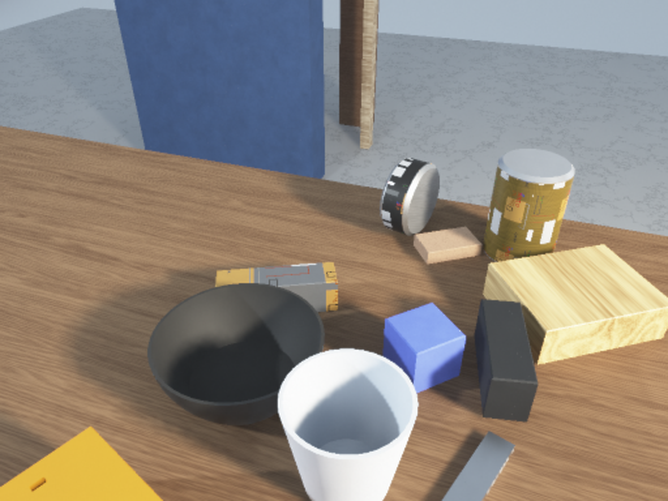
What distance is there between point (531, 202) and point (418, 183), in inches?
4.7 inches

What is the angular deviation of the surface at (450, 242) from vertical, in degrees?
89°

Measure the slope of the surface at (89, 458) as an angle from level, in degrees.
0°

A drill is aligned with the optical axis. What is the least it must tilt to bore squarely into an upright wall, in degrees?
35°

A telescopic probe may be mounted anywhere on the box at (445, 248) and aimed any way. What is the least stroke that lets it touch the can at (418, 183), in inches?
0.2 inches

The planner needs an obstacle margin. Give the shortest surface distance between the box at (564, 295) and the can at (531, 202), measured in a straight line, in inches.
0.8 inches

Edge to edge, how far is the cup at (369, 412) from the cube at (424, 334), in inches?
2.0 inches

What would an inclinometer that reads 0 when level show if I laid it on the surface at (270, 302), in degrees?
73°

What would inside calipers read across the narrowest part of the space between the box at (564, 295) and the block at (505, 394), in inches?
0.2 inches

